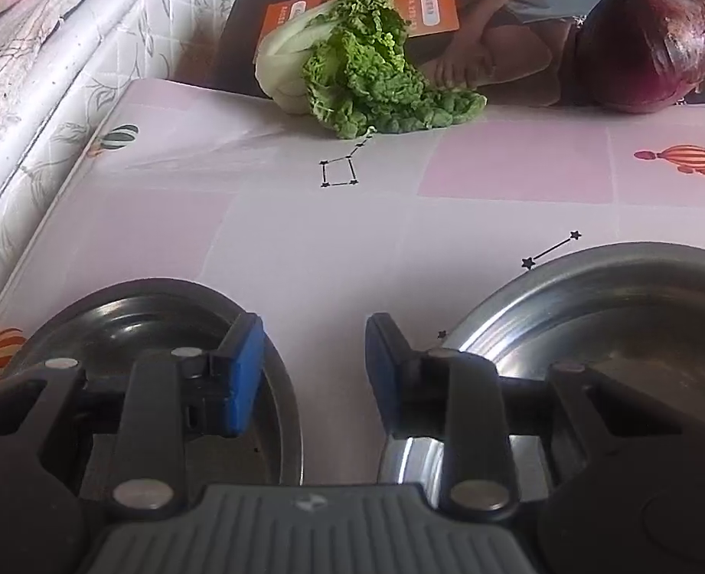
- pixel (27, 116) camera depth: 427 millimeters.
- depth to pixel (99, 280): 315 millimeters.
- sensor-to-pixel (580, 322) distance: 197 millimeters.
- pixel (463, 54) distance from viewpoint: 414 millimeters.
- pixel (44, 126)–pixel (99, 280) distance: 255 millimeters.
